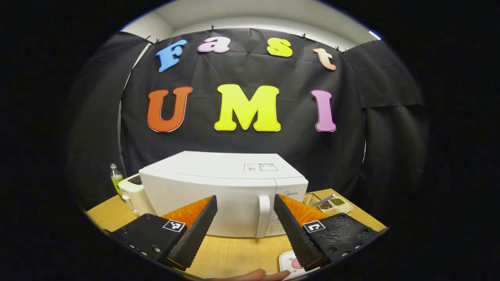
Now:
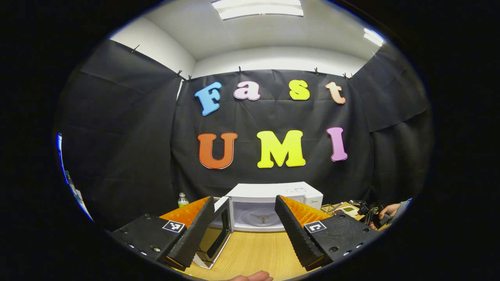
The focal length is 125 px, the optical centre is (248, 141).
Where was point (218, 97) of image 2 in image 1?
[179, 53]
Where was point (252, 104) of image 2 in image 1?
[217, 56]
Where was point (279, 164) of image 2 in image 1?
[245, 126]
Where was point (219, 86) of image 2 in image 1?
[184, 42]
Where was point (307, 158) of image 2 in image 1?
[283, 122]
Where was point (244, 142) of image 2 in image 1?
[200, 97]
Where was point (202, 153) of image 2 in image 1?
[150, 114]
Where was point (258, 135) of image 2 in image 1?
[219, 88]
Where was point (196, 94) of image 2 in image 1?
[157, 53]
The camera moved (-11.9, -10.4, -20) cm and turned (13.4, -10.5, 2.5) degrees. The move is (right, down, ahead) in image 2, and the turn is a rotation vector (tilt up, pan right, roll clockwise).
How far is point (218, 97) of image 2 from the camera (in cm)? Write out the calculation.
Match in image 1: (179, 53)
Lens distortion: too large to triangulate
Depth by eye ≈ 96.8 cm
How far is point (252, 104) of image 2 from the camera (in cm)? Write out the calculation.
Match in image 1: (217, 56)
Lens distortion: too large to triangulate
Depth by eye ≈ 92.4 cm
